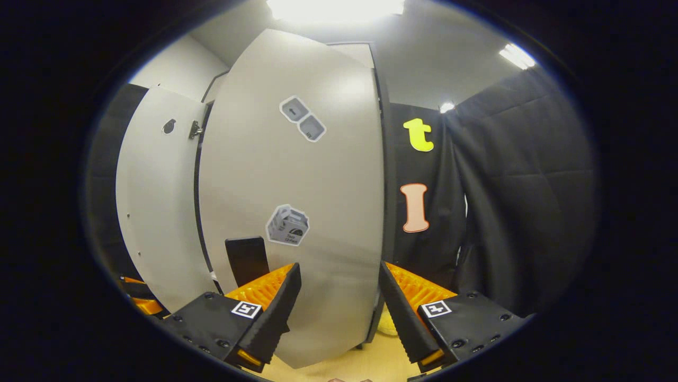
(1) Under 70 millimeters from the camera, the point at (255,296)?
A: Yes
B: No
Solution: B
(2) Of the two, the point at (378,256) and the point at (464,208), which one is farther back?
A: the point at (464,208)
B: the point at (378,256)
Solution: A
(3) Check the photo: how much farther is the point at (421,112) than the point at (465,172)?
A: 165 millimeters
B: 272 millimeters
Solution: A
